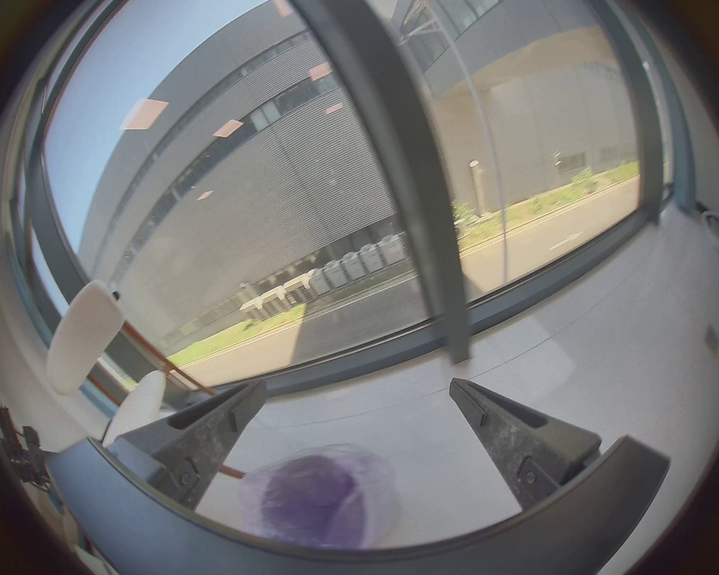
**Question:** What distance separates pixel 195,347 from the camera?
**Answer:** Somewhere near 0.737 meters.

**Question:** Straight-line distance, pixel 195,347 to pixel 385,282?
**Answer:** The distance is about 0.911 meters.

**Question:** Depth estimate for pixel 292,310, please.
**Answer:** Roughly 0.629 meters.

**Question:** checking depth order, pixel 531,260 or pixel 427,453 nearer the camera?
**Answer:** Should be pixel 427,453.

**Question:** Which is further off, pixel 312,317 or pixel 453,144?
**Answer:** That would be pixel 312,317.

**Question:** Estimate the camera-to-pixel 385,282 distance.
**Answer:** Roughly 0.579 meters from the viewpoint.

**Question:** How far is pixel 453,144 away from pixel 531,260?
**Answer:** 0.486 meters or so.

